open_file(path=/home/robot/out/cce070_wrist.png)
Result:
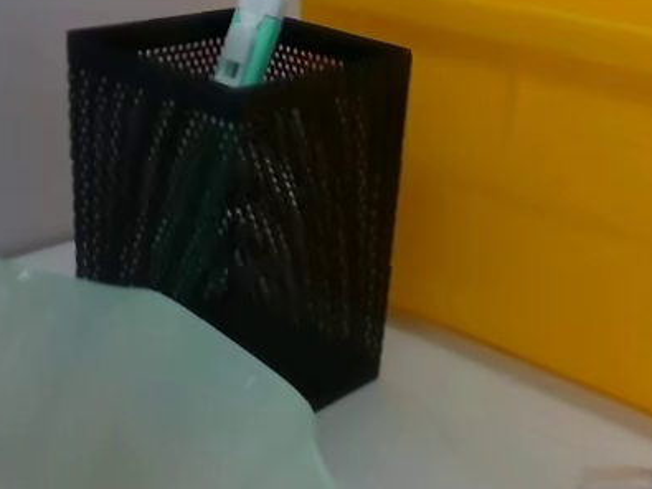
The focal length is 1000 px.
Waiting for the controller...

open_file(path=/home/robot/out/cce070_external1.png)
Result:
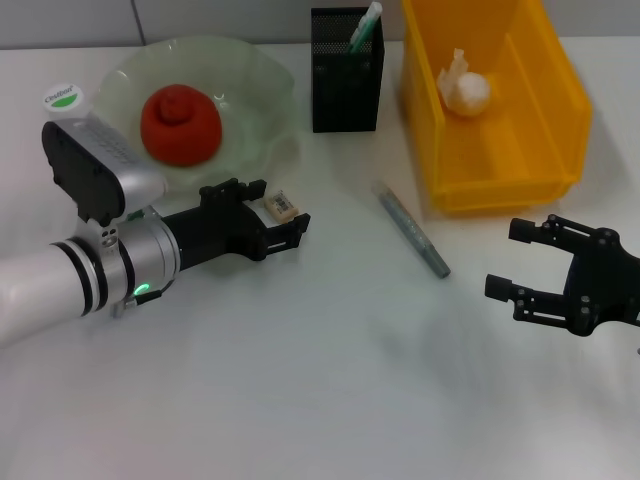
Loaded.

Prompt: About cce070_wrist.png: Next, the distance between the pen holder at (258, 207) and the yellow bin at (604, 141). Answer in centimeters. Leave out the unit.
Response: 11

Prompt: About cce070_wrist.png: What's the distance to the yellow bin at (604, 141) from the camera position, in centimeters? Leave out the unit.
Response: 30

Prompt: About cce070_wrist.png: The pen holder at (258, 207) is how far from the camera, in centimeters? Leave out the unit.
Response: 26

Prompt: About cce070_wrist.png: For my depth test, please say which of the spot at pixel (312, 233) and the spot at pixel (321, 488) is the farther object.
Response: spot at pixel (312, 233)

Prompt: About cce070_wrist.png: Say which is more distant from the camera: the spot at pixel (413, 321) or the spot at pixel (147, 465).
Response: spot at pixel (413, 321)

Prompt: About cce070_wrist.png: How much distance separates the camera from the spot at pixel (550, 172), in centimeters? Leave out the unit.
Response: 31

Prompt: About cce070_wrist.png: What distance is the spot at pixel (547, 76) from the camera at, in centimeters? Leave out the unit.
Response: 30

